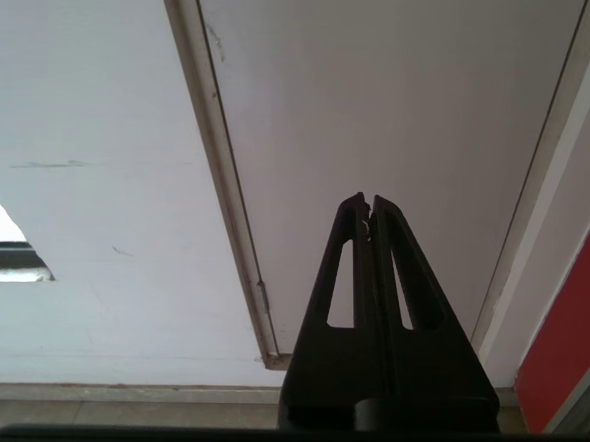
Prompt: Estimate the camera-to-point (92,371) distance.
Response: 141.9 cm

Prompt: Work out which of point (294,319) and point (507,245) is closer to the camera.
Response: point (507,245)

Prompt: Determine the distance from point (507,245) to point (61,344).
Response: 131.7 cm

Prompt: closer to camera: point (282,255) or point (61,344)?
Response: point (282,255)

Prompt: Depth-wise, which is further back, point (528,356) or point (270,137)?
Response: point (528,356)

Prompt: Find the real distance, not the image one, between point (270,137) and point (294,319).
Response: 58.6 cm

